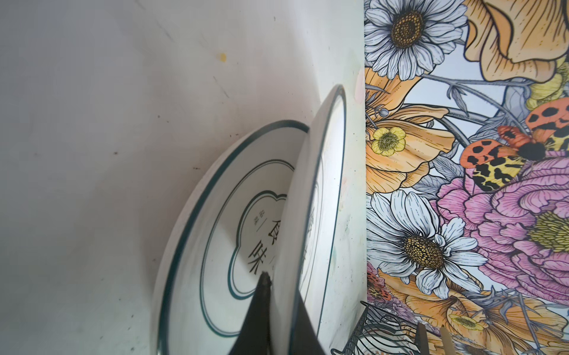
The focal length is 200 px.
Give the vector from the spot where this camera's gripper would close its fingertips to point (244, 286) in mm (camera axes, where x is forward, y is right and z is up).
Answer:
(37, -21, -20)

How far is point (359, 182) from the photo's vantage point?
0.40 metres

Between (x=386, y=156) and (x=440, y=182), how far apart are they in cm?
10.2

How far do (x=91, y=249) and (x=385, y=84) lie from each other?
39.0 centimetres

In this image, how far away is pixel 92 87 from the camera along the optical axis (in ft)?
0.24

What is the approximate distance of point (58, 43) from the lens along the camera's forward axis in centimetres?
6.4

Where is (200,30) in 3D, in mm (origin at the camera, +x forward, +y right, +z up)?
(101, -39, 66)

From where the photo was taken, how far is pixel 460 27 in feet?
0.82

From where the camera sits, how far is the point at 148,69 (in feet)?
0.28

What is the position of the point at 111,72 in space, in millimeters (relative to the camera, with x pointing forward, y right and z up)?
(76, -63, 35)

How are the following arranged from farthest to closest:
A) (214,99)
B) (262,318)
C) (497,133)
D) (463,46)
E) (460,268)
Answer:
(460,268) → (497,133) → (463,46) → (214,99) → (262,318)

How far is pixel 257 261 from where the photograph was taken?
0.14 m

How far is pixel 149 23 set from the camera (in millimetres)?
83

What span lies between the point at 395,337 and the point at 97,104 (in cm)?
70.3

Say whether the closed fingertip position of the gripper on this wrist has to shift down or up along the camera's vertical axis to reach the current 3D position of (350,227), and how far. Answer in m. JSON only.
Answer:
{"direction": "down", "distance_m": 0.054}

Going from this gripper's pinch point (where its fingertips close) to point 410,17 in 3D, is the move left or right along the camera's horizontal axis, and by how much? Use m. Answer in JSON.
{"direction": "right", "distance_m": 0.181}

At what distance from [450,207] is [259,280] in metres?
0.45

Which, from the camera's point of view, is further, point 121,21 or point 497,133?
point 497,133

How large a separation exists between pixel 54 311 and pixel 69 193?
0.133ft

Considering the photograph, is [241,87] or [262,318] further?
[241,87]

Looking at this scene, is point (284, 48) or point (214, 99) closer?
point (214, 99)

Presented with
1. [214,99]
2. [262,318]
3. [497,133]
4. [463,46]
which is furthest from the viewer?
[497,133]

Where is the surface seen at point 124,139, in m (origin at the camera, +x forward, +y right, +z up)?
(0.082, -0.062, 0.012)

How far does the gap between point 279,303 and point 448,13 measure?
1.179ft

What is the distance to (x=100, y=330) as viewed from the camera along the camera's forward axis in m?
0.08

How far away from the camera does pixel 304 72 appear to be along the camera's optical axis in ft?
0.61

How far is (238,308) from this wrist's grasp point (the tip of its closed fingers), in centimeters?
5.5
